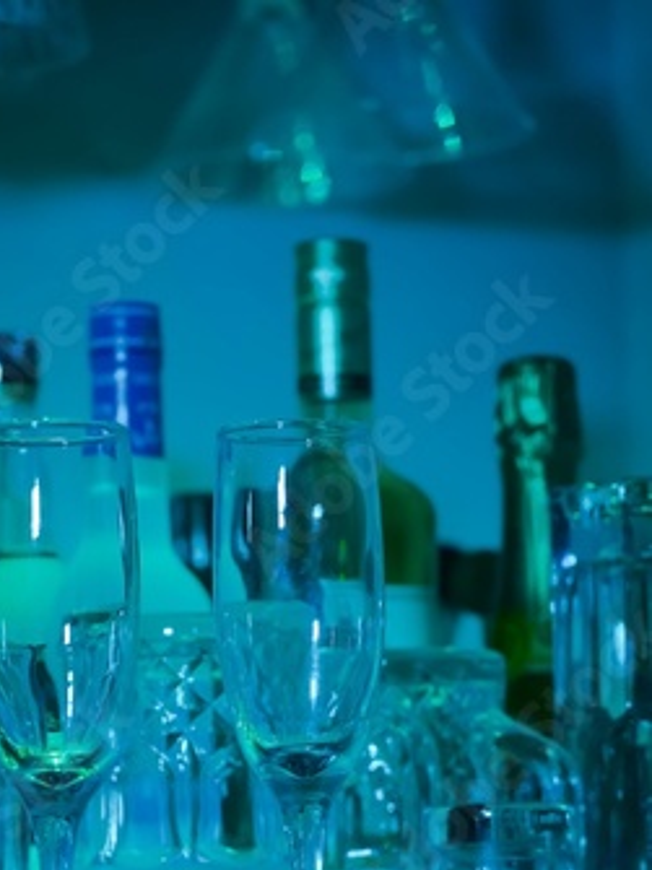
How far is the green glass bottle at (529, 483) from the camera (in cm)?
154.1
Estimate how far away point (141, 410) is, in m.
1.41
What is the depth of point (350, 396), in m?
1.47
